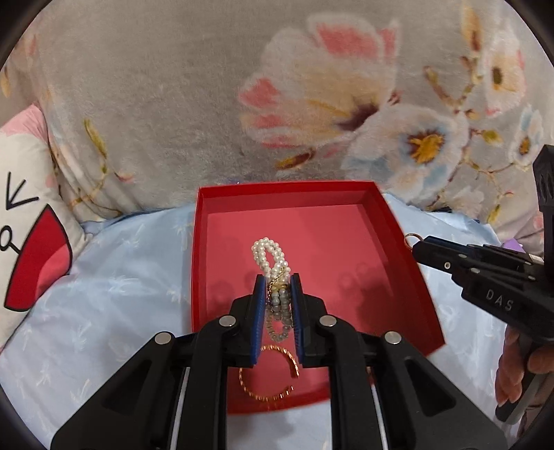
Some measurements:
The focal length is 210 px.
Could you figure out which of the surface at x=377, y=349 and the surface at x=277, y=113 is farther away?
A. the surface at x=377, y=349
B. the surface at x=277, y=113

B. the surface at x=277, y=113

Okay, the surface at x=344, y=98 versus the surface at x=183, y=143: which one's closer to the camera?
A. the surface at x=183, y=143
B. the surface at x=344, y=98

B. the surface at x=344, y=98

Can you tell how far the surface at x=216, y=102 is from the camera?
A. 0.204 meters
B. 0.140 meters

A. 0.204 meters

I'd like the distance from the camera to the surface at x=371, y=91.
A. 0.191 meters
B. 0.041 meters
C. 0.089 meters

A. 0.191 meters

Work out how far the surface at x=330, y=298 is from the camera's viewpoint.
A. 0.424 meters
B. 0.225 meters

B. 0.225 meters

